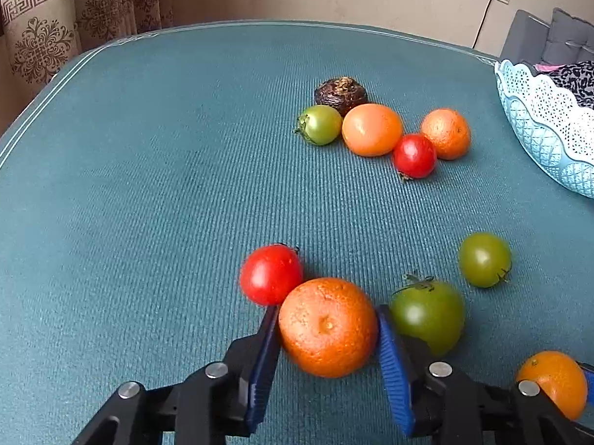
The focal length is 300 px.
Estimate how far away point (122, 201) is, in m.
0.149
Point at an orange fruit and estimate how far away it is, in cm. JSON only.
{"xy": [371, 129], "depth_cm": 18.1}
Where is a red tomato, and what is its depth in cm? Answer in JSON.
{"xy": [414, 155], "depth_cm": 17.6}
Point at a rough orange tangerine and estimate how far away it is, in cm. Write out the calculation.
Position in the image: (328, 326)
Opposite edges: (278, 328), (377, 328)
Size in pixels = 377 − 278 = 99 px
Actual size ≈ 3.6 cm
Depth = focal length × actual size ÷ size in pixels = 300 × 3.6 ÷ 99 = 10.9 cm
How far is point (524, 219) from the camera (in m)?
0.191
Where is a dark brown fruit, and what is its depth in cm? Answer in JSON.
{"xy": [340, 92], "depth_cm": 21.0}
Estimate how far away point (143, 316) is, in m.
0.118
